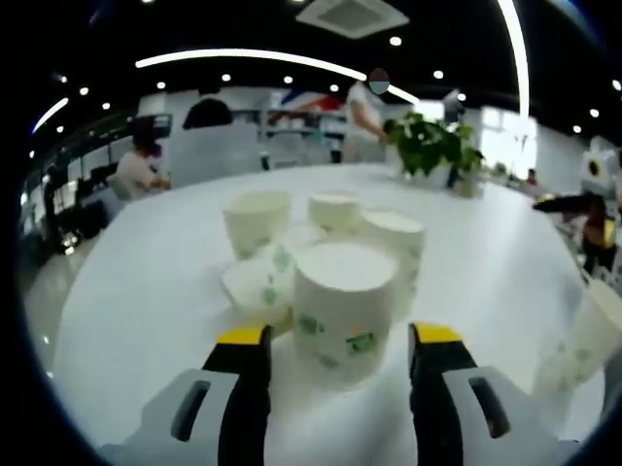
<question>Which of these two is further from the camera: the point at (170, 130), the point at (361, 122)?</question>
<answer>The point at (170, 130).</answer>
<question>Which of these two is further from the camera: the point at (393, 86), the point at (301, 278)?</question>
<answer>The point at (393, 86).</answer>
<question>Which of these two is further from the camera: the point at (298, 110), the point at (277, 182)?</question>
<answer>The point at (298, 110).</answer>
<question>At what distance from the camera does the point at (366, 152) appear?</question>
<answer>141cm.</answer>
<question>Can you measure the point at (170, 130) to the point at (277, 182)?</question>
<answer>255cm.</answer>
